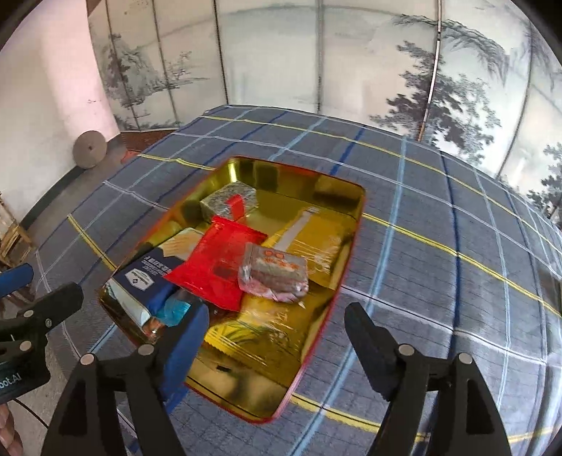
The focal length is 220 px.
<question>Pixel <333, 416> is how far from the camera?</question>
<answer>It's 0.122 m away.</answer>
<question>Is the distance from the camera to pixel <397, 191> greater than the distance to pixel <330, 356>?</question>
<answer>Yes.</answer>
<question>Estimate the distance from the camera to pixel <270, 119>.</question>
<answer>Maybe 0.512 m.</answer>
<question>Is pixel <402, 167> located more distant from the camera compared to pixel <407, 116>?</question>
<answer>No.</answer>
